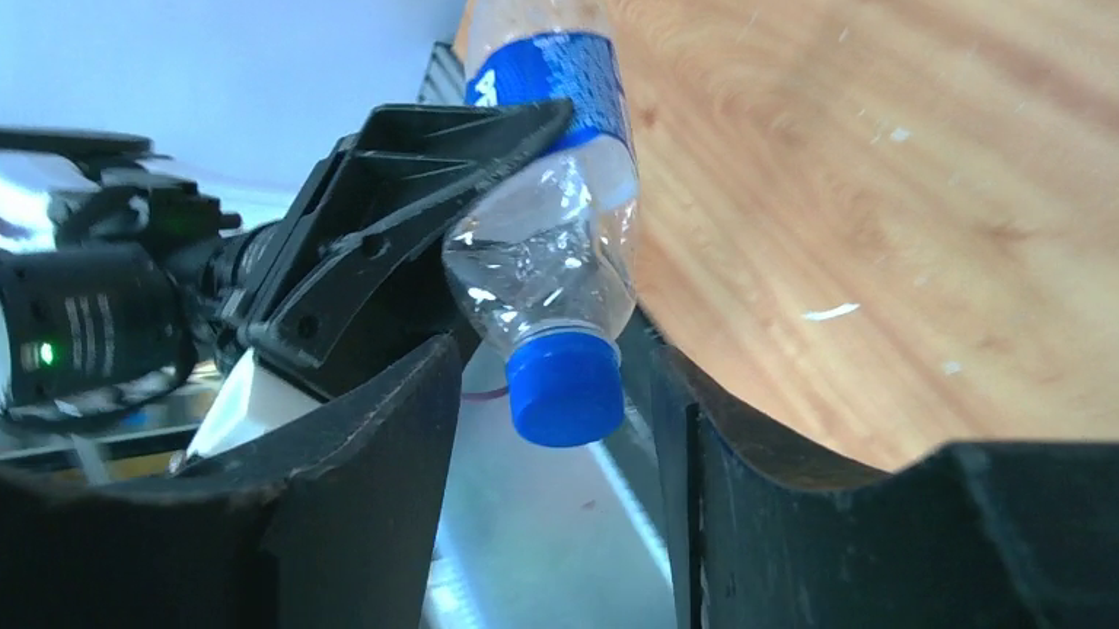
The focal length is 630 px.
Prompt: If y grows downward from the top of the photo, does the blue cap at <564, 382> have a bigger y than the blue-labelled bottle at <539, 246>?
(A) no (B) yes
Response: B

Prompt: With y measured downward from the top of the image, whose center has the lower y number, the blue-labelled bottle at <539, 246> or the blue cap at <564, 382>?
(A) the blue-labelled bottle (B) the blue cap
Response: A

